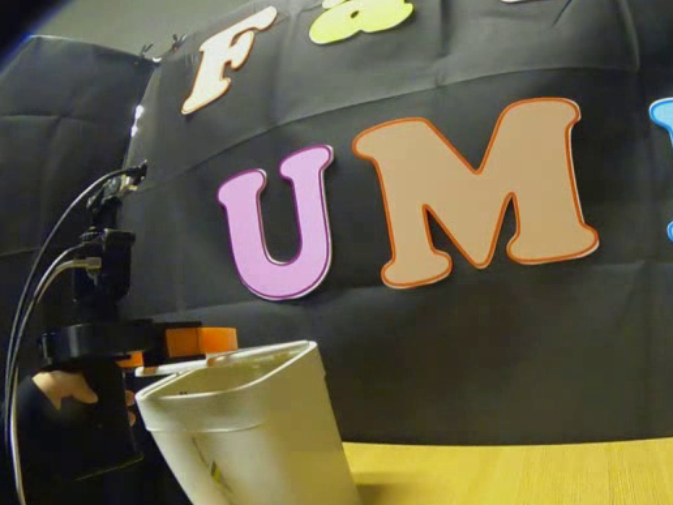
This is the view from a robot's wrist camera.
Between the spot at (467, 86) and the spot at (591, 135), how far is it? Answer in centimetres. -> 22.5
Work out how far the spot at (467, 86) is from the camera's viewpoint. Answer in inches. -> 26.4
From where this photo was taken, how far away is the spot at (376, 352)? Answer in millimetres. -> 751
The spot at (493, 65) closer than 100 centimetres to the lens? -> yes
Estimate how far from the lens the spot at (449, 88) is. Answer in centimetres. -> 68.9
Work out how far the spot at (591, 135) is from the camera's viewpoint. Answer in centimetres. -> 56.9
